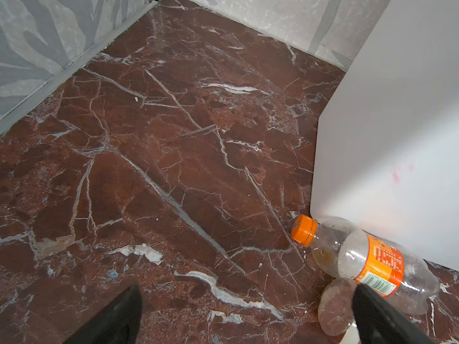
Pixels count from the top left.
Is the round orange bottle cap at [304, 225] closer to the right or left edge of the photo?
(A) left
(B) right
Answer:
B
Compared with panning left, does panning the camera right carry less or more chance of the round orange bottle cap at [304, 225] blocking the middle of the view?
(A) more
(B) less
Answer:
A
